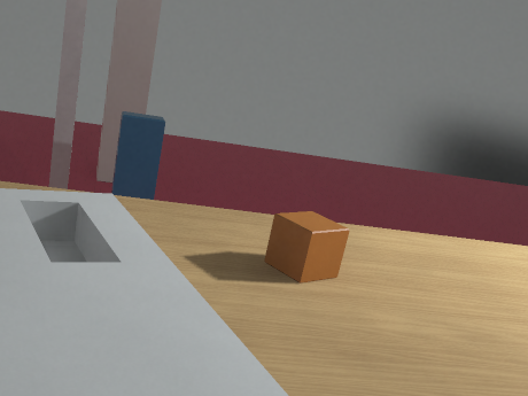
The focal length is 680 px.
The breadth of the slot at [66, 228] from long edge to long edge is 31 mm.
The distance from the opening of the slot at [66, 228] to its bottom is 23 mm.
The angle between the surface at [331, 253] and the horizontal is 90°.
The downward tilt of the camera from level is 15°.
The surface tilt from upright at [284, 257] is 0°.
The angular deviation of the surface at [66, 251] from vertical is 90°.
